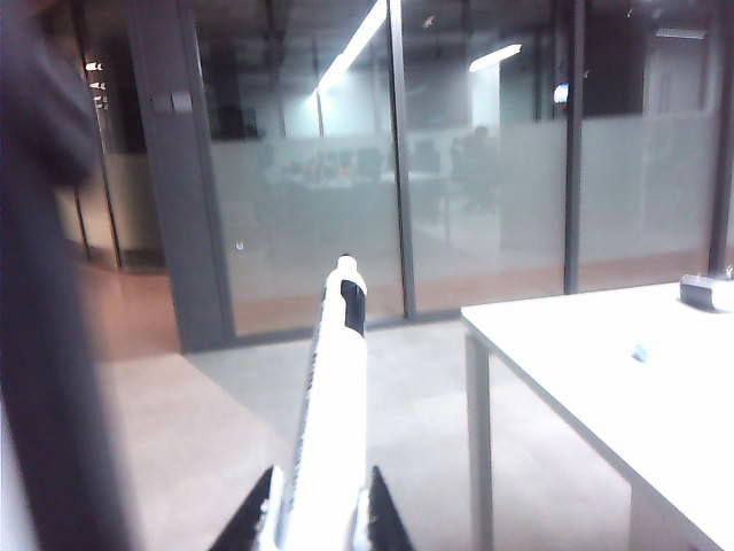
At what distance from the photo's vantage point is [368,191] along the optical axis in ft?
10.346

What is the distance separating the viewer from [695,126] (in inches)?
130.82

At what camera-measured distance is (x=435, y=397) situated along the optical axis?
2.452 metres

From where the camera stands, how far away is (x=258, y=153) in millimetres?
2989

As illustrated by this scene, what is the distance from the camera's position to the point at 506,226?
3362 mm

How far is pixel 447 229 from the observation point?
10.781 ft

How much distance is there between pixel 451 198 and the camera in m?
3.242

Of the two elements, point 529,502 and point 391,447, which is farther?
point 391,447

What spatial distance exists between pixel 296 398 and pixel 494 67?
2.213 metres

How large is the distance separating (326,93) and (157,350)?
6.254 feet

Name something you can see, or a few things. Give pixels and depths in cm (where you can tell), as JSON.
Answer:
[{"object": "office glass wall", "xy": [401, 207]}, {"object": "white tabletop", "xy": [608, 379], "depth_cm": 76.8}, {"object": "white marker pen", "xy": [327, 436], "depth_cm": 10.5}]

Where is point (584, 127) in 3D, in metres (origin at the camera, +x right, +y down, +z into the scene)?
(1.293, -0.896, 3.216)

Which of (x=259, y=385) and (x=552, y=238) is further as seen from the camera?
(x=552, y=238)

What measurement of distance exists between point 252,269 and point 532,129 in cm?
191.9

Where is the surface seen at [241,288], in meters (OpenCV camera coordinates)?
(-0.798, 0.089, 3.144)

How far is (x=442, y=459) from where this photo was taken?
196.2 centimetres

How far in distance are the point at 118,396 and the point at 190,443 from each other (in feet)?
2.535

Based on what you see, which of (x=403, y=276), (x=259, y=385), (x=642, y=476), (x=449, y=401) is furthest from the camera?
(x=403, y=276)
